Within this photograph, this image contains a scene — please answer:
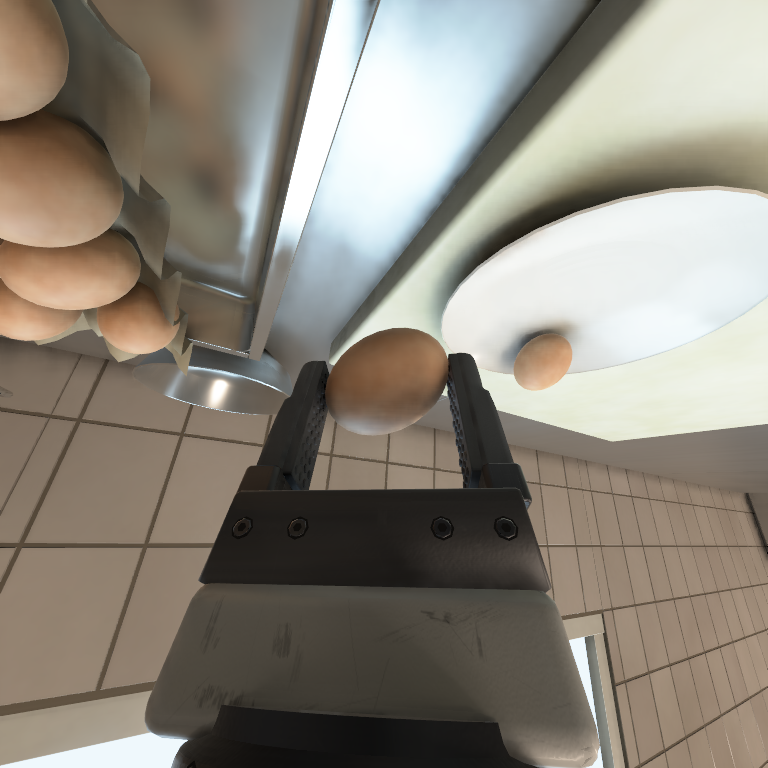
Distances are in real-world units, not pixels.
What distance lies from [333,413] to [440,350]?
49mm

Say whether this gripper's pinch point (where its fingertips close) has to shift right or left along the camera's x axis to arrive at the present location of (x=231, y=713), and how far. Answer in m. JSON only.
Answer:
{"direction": "left", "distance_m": 0.024}

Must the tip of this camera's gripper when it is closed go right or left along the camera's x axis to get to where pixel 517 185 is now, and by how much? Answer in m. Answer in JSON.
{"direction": "right", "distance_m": 0.067}

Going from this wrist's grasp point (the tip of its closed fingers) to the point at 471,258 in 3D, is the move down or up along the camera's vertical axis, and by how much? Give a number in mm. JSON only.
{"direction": "up", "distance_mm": 79}

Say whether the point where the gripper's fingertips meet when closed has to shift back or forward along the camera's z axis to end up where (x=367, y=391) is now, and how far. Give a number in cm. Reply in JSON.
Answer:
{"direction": "back", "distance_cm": 2.7}

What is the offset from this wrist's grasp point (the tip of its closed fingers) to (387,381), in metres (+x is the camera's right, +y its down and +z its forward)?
(0.000, 0.005, -0.028)

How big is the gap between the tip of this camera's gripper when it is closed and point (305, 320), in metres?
0.244

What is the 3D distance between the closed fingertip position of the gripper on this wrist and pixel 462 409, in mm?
43

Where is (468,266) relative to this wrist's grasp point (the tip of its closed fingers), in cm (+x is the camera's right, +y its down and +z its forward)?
(5.7, -7.6, 7.2)

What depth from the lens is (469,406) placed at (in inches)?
3.87

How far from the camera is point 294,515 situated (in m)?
0.067

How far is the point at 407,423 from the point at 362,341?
3.7 cm

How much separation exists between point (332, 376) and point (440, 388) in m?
0.042

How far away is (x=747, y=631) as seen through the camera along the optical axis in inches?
51.52

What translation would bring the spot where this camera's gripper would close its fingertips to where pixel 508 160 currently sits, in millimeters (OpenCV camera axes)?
(59, -103, 11)

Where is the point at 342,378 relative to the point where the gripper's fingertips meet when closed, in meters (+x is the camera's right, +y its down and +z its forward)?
(-0.017, 0.004, -0.023)

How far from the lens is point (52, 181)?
0.096 metres

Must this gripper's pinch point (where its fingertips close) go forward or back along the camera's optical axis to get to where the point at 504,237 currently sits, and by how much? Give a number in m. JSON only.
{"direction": "forward", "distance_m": 0.048}

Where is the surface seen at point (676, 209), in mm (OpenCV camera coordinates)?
(138, -83, 138)

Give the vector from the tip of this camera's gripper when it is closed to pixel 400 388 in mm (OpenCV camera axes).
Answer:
(4, 7, -27)
